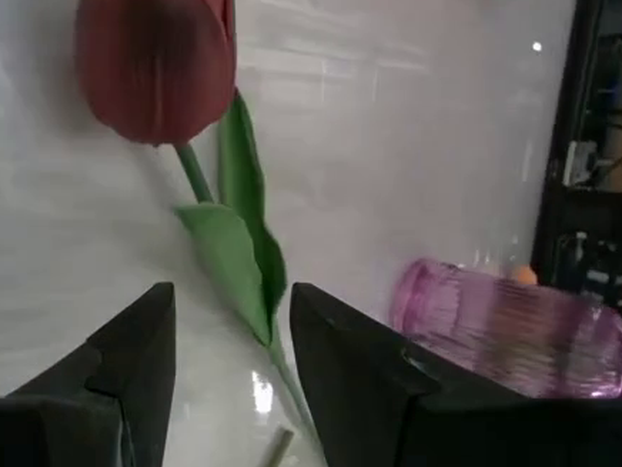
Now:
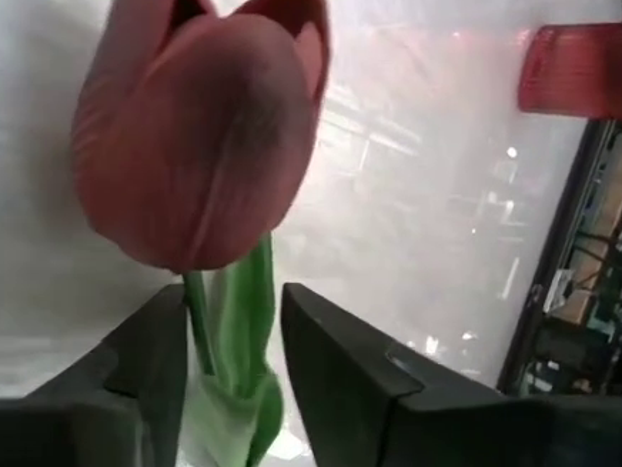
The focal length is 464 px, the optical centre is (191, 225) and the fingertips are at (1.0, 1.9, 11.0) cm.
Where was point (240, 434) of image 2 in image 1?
[249, 272]
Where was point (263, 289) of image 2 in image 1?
[253, 163]
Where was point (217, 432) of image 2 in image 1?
[227, 279]
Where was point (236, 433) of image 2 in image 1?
[245, 271]
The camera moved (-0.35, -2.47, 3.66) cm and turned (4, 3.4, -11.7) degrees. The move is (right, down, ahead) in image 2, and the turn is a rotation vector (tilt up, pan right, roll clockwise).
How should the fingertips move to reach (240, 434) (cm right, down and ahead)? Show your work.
Same point in image 1: (249, 272)
Lens distortion: small
With the camera's turn undone = (249, 272) rotated by (-4, -3.4, 11.7) degrees = (208, 313)
Parallax in y = 313 - 434 = -121 px
Pixels from centre = 313 - 225 = 88 px
Depth = (focal length * move down - pixels from centre * move ahead) / parallax = (464 * (-2.47) - 88 * 3.66) / (-121) = (-1146.08 - 322.08) / (-121) = -1468.16 / (-121) = 12.1 cm
Right of the camera = (x - centre x) * depth / focal length = (240 - 191) * 12.1 / 464 = 1.3 cm
Down from the camera = (y - centre y) * depth / focal length = (434 - 225) * 12.1 / 464 = 5.5 cm
From the fingertips = (right, down, depth) - fingertips = (1.3, 5.5, 12.1) - (1.0, 1.9, 11.0) = (0.3, 3.6, 1.1) cm
Would the fingertips close on that exact spot? no
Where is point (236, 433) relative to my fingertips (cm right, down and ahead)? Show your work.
Same point in image 1: (245, 271)
Lens distortion: small
With the camera's turn undone = (245, 271) rotated by (-4, -3.4, 11.7) degrees = (204, 311)
Parallax in y = 311 - 433 = -122 px
Pixels from centre = 311 - 225 = 86 px
Depth = (focal length * move down - pixels from centre * move ahead) / parallax = (464 * (-2.47) - 86 * 3.66) / (-122) = (-1146.08 - 314.76) / (-122) = -1460.84 / (-122) = 12.0 cm
Right of the camera = (x - centre x) * depth / focal length = (236 - 191) * 12.0 / 464 = 1.2 cm
Down from the camera = (y - centre y) * depth / focal length = (433 - 225) * 12.0 / 464 = 5.4 cm
From the fingertips = (right, down, depth) - fingertips = (1.2, 5.4, 12.0) - (1.0, 1.9, 11.0) = (0.2, 3.5, 1.0) cm
Would the fingertips close on that exact spot? no
